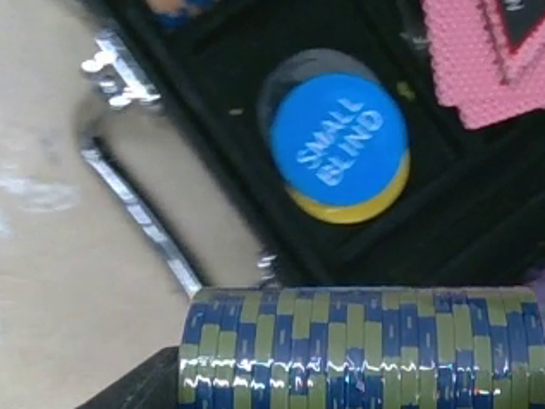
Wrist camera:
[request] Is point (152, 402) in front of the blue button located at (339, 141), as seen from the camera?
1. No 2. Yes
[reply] 2
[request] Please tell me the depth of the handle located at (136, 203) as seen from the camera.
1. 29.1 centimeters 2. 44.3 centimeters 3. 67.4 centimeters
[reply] 1
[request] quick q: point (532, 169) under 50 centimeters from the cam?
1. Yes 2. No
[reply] 1
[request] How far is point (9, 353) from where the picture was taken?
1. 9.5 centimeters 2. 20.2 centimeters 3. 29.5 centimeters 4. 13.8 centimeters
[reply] 3
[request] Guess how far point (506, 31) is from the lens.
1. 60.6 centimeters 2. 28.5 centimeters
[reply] 2
